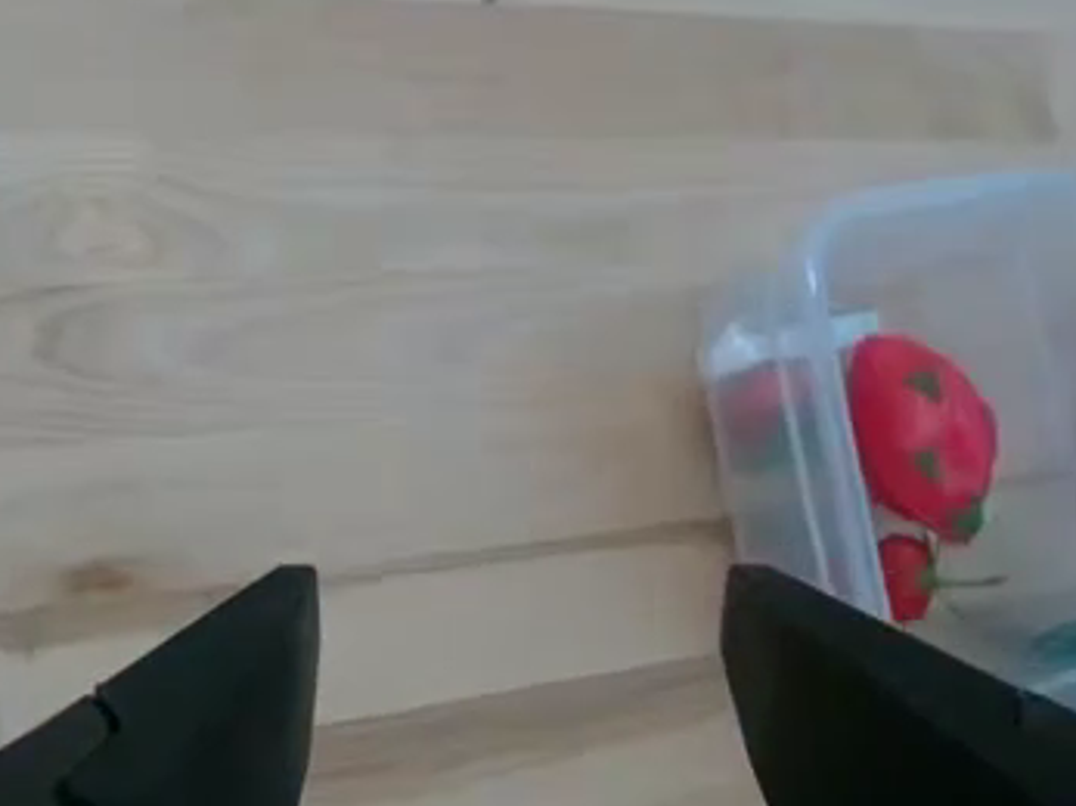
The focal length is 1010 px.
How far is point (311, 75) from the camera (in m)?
0.326
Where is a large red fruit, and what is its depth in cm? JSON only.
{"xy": [922, 420], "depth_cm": 33.7}
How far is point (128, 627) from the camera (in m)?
0.297
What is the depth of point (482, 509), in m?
0.333
